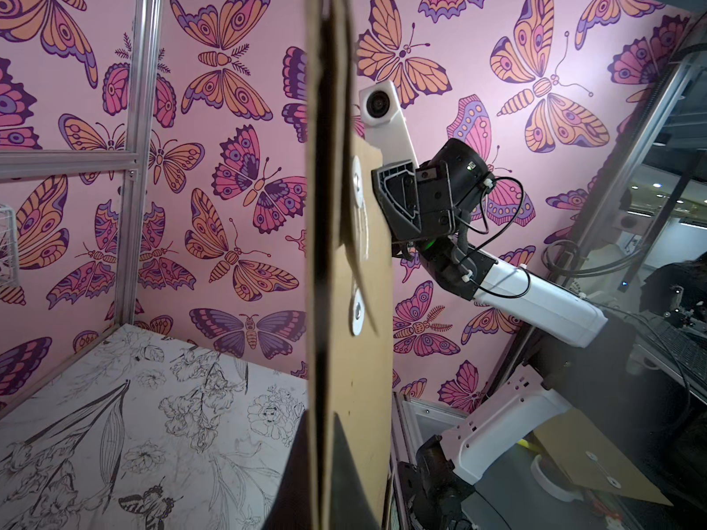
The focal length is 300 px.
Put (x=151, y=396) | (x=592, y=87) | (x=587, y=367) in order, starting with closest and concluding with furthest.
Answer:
(x=587, y=367)
(x=151, y=396)
(x=592, y=87)

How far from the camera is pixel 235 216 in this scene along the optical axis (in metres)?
0.694

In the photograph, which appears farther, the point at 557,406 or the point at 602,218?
the point at 602,218

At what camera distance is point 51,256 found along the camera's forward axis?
49.4cm

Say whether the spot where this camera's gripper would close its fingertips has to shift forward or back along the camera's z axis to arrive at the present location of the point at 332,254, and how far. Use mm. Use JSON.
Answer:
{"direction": "back", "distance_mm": 28}

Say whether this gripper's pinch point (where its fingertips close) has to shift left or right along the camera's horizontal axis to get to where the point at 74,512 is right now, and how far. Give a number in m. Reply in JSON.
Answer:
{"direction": "left", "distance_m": 0.382}

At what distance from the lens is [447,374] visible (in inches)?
33.44

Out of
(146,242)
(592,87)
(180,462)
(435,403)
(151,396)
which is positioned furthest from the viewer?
(435,403)

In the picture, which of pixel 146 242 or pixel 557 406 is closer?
pixel 557 406

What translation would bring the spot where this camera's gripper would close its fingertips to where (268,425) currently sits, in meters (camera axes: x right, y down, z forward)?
(-0.172, 0.272, 0.526)

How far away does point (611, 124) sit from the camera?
0.678 m

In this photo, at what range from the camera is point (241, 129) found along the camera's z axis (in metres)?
0.638

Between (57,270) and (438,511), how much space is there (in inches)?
31.30

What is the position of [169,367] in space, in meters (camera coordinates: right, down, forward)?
(-0.430, 0.224, 0.654)

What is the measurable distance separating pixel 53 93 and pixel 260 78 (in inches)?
14.09

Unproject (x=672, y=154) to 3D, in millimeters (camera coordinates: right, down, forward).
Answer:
(624, -205, 660)

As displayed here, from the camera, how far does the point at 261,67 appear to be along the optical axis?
0.607 metres

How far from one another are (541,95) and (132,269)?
101.4 cm

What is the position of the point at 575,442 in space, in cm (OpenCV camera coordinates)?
(57.5, 43.5, 85.9)

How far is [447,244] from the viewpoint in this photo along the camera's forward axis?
14.67 inches

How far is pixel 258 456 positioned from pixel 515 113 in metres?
0.831

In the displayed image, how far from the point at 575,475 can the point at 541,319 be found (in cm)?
56.7

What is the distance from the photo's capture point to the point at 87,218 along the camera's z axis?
1.828 feet

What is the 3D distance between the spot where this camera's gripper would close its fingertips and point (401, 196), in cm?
20.8

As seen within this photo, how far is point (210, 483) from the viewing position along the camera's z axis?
0.484m

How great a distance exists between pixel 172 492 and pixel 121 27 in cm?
78.7

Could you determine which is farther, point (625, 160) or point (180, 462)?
point (625, 160)
